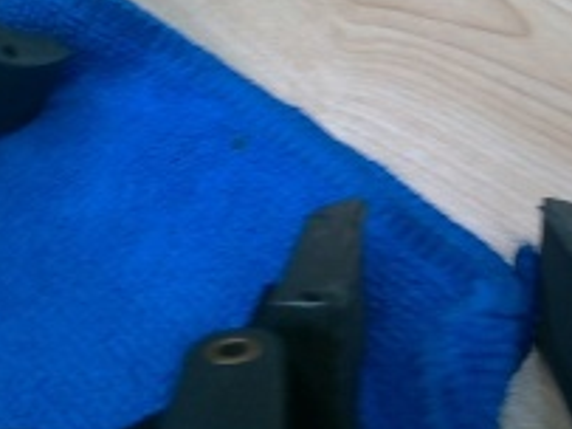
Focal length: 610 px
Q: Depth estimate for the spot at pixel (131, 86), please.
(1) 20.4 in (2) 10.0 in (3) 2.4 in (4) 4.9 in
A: 4
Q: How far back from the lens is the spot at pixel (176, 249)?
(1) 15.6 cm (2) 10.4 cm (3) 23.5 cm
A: 2
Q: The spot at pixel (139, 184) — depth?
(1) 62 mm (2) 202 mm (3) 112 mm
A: 3
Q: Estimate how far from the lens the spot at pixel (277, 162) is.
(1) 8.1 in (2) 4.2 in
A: 2
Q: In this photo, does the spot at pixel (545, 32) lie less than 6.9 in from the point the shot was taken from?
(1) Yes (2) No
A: 1
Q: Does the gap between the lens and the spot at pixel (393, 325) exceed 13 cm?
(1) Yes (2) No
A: 2
